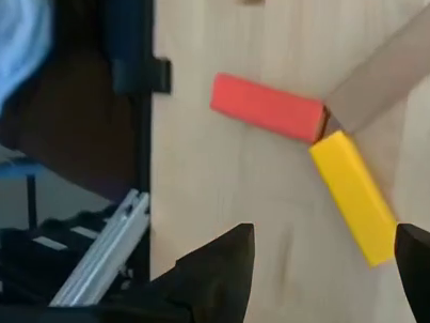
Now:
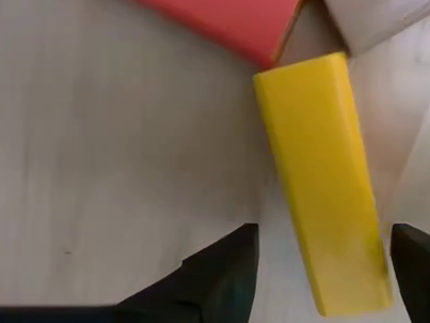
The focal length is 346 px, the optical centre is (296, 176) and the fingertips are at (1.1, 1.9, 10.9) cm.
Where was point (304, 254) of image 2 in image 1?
[354, 239]
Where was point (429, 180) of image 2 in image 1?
[411, 188]
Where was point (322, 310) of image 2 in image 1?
[368, 261]
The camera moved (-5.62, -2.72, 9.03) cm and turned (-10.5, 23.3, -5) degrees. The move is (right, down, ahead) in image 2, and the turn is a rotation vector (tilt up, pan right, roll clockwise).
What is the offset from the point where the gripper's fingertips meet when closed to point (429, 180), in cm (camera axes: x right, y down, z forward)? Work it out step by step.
In image 1: (411, 188)
Lens distortion: small
Corrected for the turn = (411, 188) rotated by (10.5, -23.3, 5) degrees = (268, 128)
Disparity in x = 268 − 429 = -161 px
Pixels from centre = 268 − 296 = -28 px
Depth = (focal length × move right − pixels from centre × move ahead) ÷ disparity = (346 × (-5.62) − (-28) × 9.03) ÷ (-161) = (-1944.52 − (-252.84)) ÷ (-161) = -1691.68 ÷ (-161) = 10.5 cm
Right of the camera = (x − centre x) × depth ÷ focal length = (429 − 296) × 10.5 ÷ 346 = 4.0 cm
Down from the camera = (y − centre y) × depth ÷ focal length = (180 − 176) × 10.5 ÷ 346 = 0.1 cm
Offset = (right, down, depth) − fingertips = (4.0, 0.1, 10.5) − (1.1, 1.9, 10.9) = (2.9, -1.8, -0.4) cm
Would closing now pinch that exact spot? maybe
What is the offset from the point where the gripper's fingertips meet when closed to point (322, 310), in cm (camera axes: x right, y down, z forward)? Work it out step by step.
In image 1: (368, 261)
Lens distortion: small
Corrected for the turn = (368, 261) rotated by (10.5, -23.3, 5) degrees = (220, 195)
Disparity in y = 195 − 310 = -115 px
Pixels from centre = 195 − 176 = 19 px
Depth = (focal length × move down − pixels from centre × move ahead) ÷ disparity = (346 × (-2.72) − 19 × 9.03) ÷ (-115) = (-941.12 − 171.57) ÷ (-115) = -1112.69 ÷ (-115) = 9.7 cm
Right of the camera = (x − centre x) × depth ÷ focal length = (322 − 296) × 9.7 ÷ 346 = 0.7 cm
Down from the camera = (y − centre y) × depth ÷ focal length = (310 − 176) × 9.7 ÷ 346 = 3.8 cm
Offset = (right, down, depth) − fingertips = (0.7, 3.8, 9.7) − (1.1, 1.9, 10.9) = (-0.4, 1.9, -1.2) cm
Would closing now pinch that exact spot? maybe
